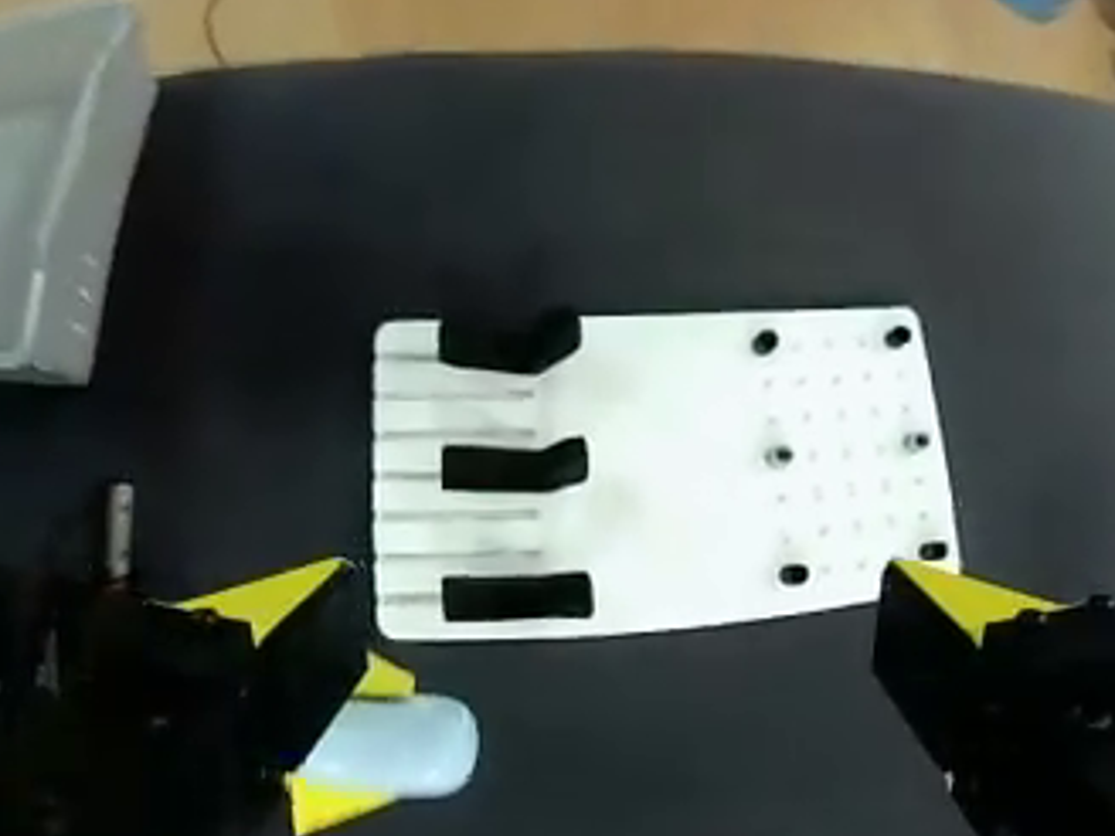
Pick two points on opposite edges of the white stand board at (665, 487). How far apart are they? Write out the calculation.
Real span: about 15.7 cm
Edges: (661, 318), (669, 630)
Apparent span = sqrt((669 - 661)^2 + (630 - 318)^2) = 312 px
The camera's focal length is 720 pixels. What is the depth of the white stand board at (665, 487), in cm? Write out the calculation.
Distance from the camera = focal length * real span / apparent span = 720 * 15.7 / 312 = 36.2 cm
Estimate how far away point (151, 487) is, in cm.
30.7
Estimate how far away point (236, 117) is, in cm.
39.2
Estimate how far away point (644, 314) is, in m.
0.380
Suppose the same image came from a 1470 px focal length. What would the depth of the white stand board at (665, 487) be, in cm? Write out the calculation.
Distance from the camera = focal length * real span / apparent span = 1470 * 15.7 / 312 = 74.0 cm
